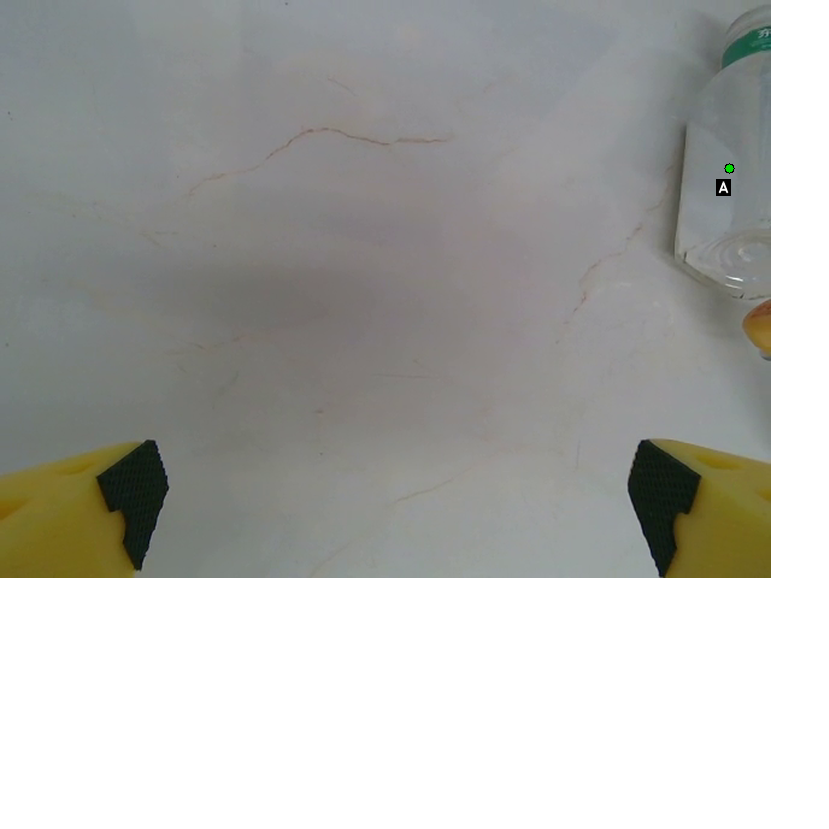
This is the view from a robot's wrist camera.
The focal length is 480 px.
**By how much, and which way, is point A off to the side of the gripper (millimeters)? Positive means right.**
175

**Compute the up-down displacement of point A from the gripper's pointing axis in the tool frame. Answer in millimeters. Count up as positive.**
22

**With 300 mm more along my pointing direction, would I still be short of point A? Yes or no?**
No

